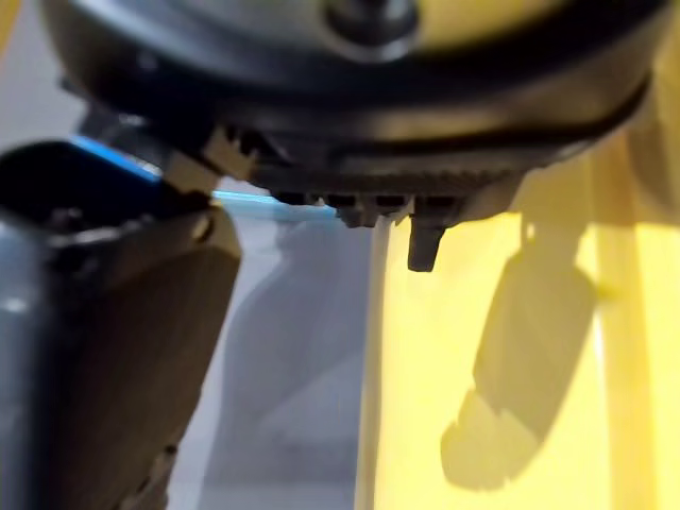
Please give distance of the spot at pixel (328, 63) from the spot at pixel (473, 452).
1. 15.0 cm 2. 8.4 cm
1
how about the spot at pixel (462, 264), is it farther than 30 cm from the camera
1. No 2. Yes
1
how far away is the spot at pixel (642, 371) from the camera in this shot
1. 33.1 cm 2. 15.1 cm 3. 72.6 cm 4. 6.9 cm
4
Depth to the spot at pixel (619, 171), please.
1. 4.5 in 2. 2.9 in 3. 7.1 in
2
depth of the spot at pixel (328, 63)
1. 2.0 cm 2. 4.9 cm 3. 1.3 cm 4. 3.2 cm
2
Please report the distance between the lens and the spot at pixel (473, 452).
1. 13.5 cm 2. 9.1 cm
1
